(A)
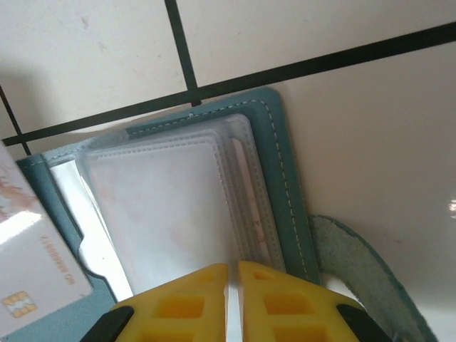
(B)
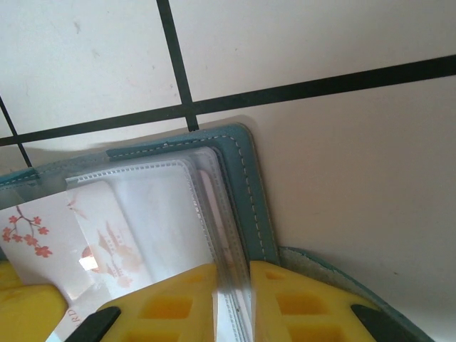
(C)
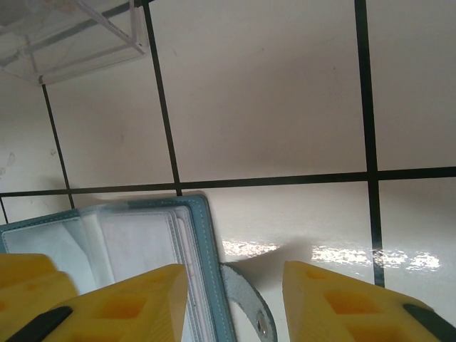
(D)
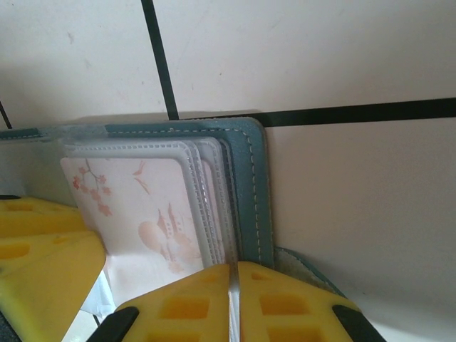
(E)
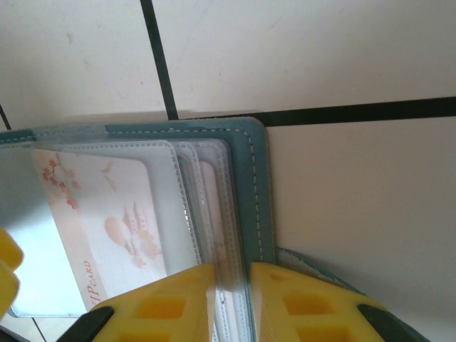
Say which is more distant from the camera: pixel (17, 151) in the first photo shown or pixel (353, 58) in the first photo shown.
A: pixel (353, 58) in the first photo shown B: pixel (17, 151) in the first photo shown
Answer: B
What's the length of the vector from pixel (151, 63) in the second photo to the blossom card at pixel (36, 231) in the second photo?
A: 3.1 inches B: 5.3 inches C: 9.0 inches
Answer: A
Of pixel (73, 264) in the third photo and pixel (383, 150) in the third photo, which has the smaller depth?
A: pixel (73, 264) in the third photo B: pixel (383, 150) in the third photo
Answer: B
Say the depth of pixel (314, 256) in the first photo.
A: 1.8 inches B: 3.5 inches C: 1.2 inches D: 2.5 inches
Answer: B
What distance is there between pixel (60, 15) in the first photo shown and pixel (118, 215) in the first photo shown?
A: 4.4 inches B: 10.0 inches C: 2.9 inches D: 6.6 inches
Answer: C
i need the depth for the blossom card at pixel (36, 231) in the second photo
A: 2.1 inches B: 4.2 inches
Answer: B
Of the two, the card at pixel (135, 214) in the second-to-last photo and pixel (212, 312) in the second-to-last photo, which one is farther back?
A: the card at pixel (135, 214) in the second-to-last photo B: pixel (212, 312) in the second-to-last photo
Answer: A
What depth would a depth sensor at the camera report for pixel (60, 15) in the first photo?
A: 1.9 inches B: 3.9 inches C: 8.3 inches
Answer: B
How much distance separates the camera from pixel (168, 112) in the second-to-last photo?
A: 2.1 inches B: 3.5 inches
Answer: B
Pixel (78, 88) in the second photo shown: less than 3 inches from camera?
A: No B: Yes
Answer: A
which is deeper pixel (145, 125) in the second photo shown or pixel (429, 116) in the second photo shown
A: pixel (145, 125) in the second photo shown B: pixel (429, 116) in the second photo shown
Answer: A
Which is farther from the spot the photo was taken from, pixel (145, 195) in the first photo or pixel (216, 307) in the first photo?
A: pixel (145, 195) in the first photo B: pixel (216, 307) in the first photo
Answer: A
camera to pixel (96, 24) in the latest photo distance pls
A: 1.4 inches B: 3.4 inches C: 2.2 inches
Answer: B
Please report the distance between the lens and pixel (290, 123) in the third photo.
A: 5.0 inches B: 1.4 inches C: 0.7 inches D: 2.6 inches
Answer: A
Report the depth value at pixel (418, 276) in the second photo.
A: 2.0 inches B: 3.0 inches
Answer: B
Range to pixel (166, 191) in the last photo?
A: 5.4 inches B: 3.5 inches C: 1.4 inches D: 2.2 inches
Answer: B
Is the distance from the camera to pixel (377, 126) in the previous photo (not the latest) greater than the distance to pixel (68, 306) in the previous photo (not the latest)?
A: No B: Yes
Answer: A
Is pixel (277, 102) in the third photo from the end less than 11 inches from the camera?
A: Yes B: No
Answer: A
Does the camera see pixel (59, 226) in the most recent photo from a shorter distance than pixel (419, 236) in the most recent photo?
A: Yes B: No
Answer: B
